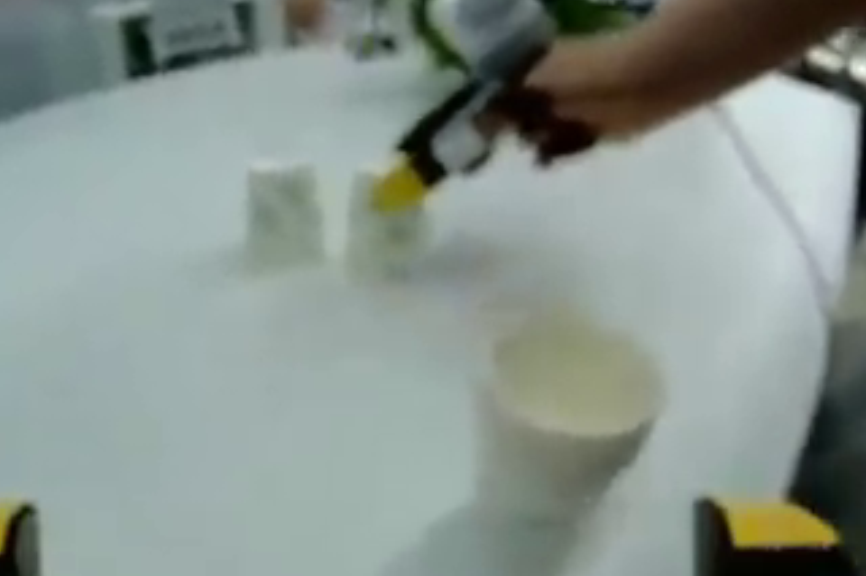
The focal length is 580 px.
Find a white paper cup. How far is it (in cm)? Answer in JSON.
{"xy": [282, 201], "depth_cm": 43.6}
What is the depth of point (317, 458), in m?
0.303
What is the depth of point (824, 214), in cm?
56.7
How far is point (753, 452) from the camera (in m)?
0.280
